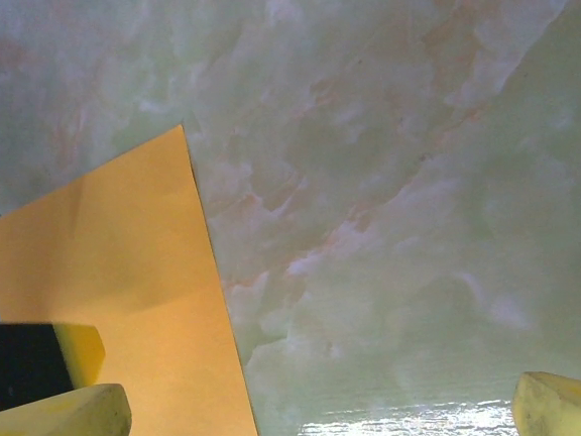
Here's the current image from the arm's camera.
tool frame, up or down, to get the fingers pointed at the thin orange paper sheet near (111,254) down
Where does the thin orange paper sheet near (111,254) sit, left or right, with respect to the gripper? left
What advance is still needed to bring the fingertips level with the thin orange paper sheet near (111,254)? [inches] 4.7 inches
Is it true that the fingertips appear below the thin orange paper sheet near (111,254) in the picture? yes
